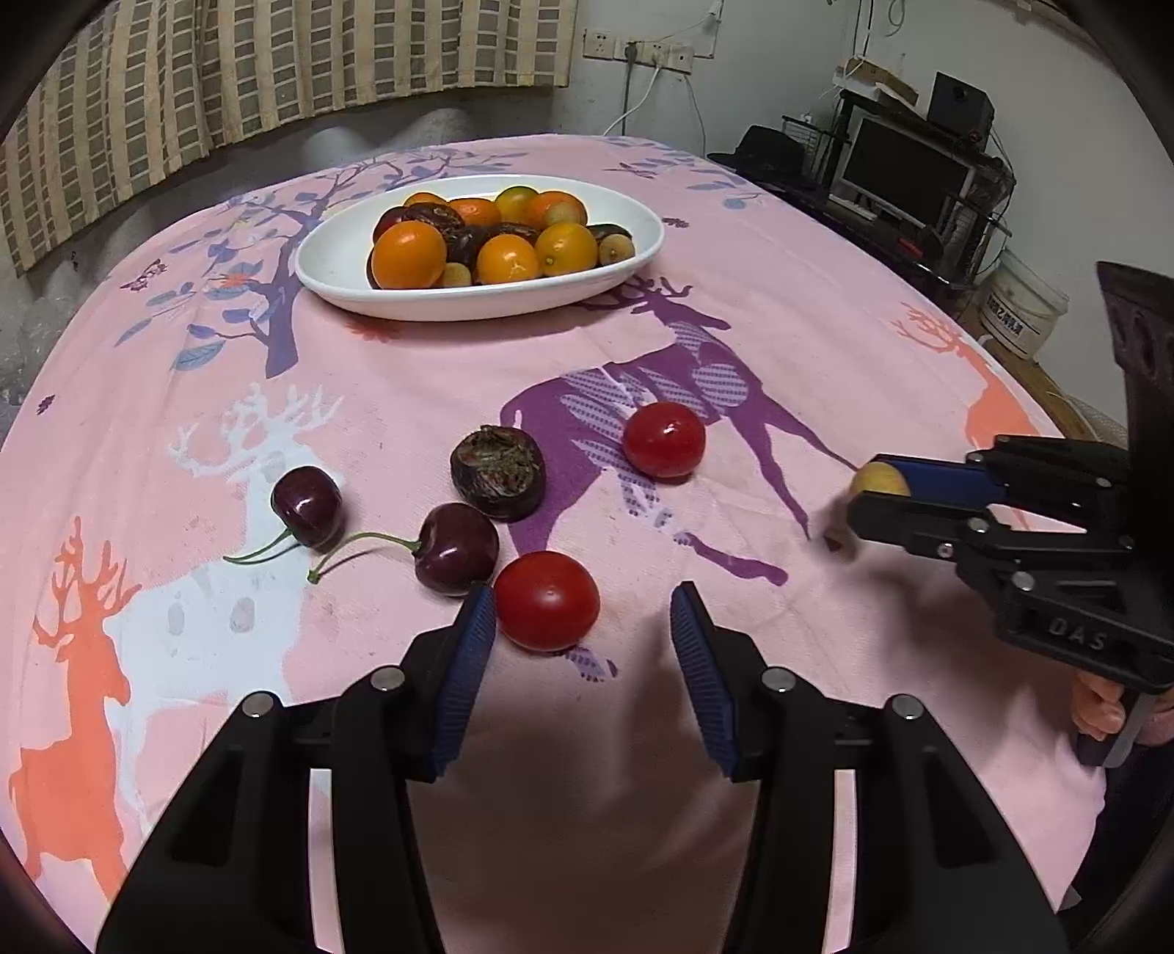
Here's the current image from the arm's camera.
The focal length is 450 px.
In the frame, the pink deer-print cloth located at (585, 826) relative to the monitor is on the left.
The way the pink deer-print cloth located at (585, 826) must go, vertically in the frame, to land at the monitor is up.
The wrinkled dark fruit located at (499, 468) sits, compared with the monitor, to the left in the photo.
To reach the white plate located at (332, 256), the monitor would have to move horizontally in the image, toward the left.
